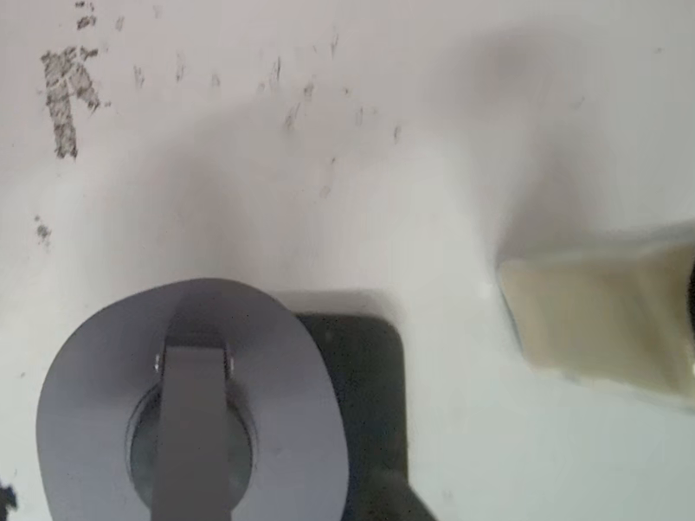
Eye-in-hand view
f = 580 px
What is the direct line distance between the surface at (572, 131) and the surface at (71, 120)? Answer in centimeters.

21 cm

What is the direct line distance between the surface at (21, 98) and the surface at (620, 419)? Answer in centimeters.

27 cm

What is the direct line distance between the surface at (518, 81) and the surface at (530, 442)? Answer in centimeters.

14 cm

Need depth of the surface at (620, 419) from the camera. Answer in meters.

0.27 m

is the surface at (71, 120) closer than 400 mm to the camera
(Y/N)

Y

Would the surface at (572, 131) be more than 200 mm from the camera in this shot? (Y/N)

Y

